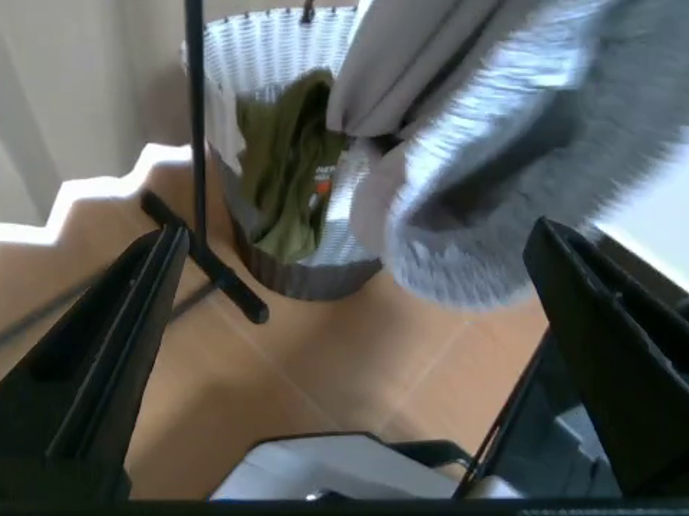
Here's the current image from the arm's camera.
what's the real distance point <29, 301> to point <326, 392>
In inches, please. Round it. The distance is about 23 in.
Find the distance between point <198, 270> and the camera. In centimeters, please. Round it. 94 cm, roughly.
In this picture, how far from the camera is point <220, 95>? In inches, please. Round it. Approximately 24 in.
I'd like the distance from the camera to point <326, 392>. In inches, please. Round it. 35 in, roughly.
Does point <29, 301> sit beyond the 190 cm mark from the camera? no
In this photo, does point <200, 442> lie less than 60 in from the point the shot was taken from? yes
